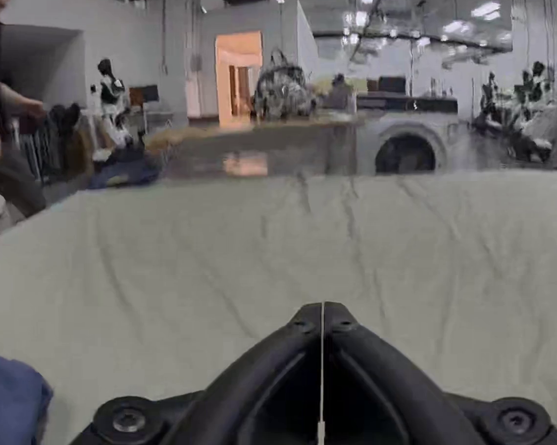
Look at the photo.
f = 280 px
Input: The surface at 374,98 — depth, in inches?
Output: It's about 50.0 in away.
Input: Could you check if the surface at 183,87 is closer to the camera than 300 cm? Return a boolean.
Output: False
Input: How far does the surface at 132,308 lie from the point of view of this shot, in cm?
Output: Roughly 37.0 cm.
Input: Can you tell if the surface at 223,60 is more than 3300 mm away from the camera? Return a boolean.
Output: True
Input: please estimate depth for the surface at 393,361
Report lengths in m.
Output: Somewhere near 0.076 m.
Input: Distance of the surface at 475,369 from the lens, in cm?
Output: It's roughly 23.8 cm from the lens.
